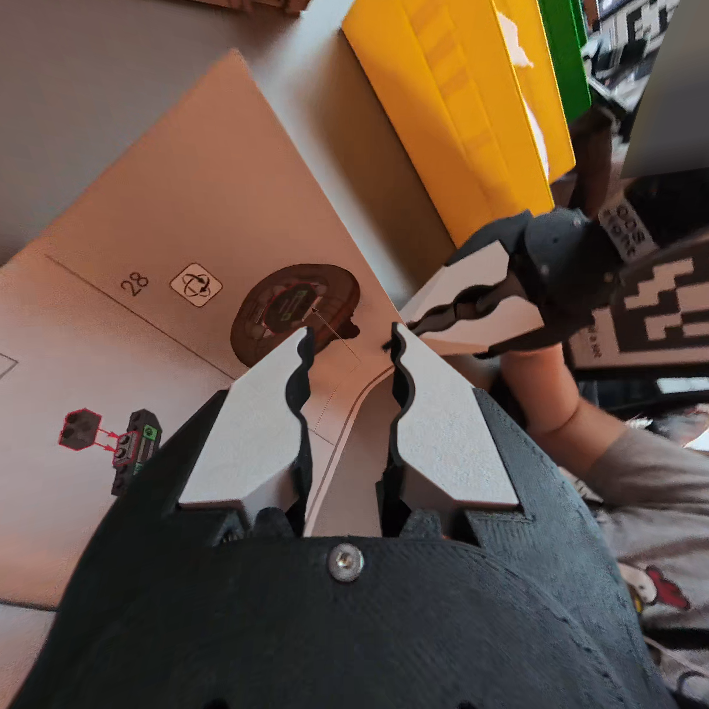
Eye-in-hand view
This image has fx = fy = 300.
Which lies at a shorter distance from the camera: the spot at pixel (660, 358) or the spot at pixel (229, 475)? the spot at pixel (229, 475)
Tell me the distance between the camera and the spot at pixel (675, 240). 15.0cm
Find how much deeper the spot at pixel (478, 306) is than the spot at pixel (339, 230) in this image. 8.3cm
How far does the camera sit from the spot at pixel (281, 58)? 19.9cm
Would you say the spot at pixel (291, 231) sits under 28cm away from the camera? yep
